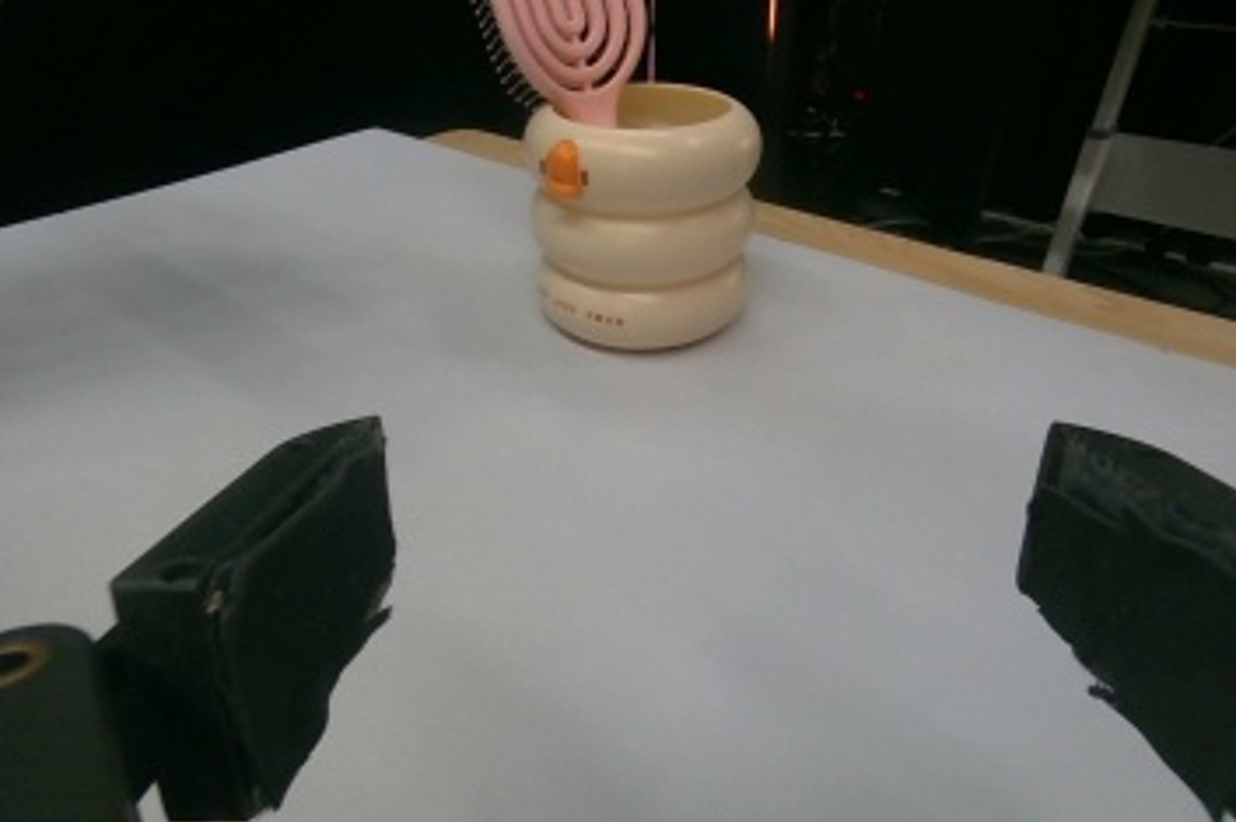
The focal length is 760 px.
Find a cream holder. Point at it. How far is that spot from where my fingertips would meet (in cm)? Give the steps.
Where the fingertips would meet: at (689, 463), depth ≈ 11.2 cm
Cream holder: at (642, 204), depth ≈ 30.2 cm
Forward = object depth − fingertip depth = 30.2 − 11.2 = 19.0 cm
Right of the fingertips ≈ -0.4 cm
Down from the fingertips ≈ -9.2 cm
Distance = √(forward² + right² + down²) = √(19.0² + (-0.4)² + (-9.2)²) = 21.1 cm
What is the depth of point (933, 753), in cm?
19.0
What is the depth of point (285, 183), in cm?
54.0
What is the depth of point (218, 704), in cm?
6.0
